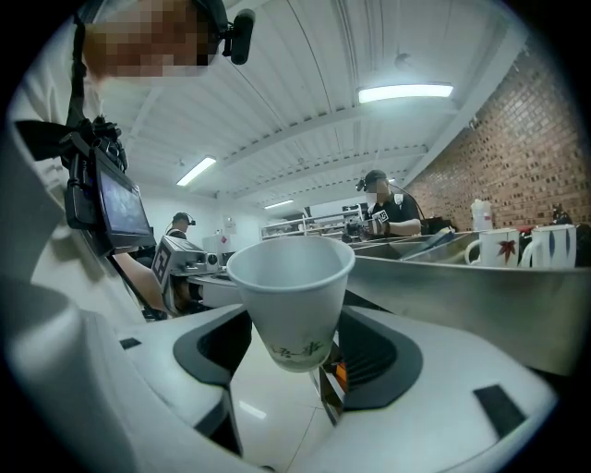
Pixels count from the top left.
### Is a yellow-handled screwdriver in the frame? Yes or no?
no

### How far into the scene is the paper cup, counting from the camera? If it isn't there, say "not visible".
0.06 meters

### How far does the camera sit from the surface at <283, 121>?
1.64 meters

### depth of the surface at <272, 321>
0.06 meters

